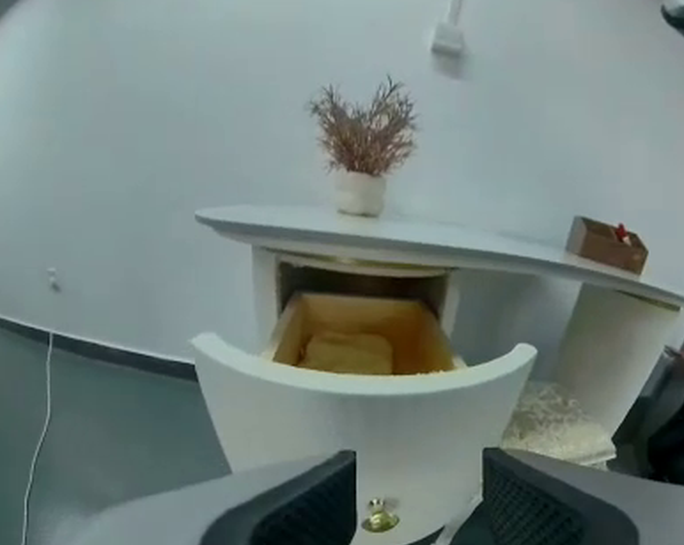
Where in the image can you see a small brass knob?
(378,521)

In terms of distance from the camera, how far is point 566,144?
69.4 cm

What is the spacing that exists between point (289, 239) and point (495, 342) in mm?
972

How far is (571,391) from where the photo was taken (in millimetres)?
492

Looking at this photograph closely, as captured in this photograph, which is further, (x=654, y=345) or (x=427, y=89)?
(x=427, y=89)

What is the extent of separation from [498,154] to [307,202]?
637 millimetres

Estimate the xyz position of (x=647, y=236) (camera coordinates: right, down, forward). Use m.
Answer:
(1.260, -0.236, 0.679)

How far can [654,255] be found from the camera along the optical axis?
0.685 m

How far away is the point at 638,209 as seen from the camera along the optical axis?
66.9cm

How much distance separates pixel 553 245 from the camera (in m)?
0.784

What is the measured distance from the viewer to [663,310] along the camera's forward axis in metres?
0.328

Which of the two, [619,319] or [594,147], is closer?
[619,319]

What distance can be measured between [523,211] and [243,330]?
3.697 ft

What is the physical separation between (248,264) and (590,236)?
1.073m

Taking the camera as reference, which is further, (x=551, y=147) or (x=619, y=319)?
(x=551, y=147)

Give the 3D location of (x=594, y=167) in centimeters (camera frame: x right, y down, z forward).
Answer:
(87.0, -44.3, 68.5)

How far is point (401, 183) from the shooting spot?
83.1cm

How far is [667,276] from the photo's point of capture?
68.5 centimetres
